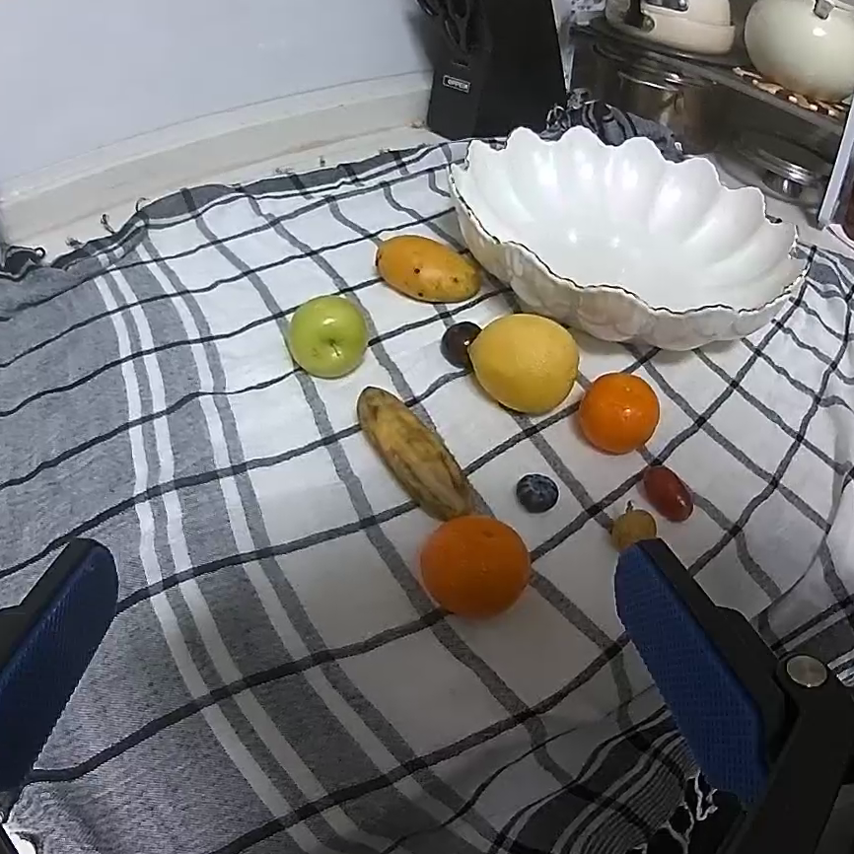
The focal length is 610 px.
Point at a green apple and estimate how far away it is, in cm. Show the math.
Location: (325, 325)
Edge pixels: (327, 296), (327, 378)
Size in pixels = 378 - 296 = 82 px
True size: about 4.8 cm
Depth = focal length * true size / size in pixels = 610 * 4.8 / 82 = 35.7 cm
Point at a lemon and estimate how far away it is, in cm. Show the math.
Location: (523, 356)
Edge pixels: (472, 344), (574, 378)
Size in pixels = sqrt((574 - 472)^2 + (378 - 344)^2) = 108 px
True size: about 6.0 cm
Depth = focal length * true size / size in pixels = 610 * 6.0 / 108 = 33.9 cm
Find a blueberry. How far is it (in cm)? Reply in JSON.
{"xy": [539, 494], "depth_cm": 29.1}
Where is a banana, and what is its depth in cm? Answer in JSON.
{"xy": [413, 455], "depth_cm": 29.8}
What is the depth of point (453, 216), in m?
0.53
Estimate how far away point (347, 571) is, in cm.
27.6
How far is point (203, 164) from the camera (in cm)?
59.6
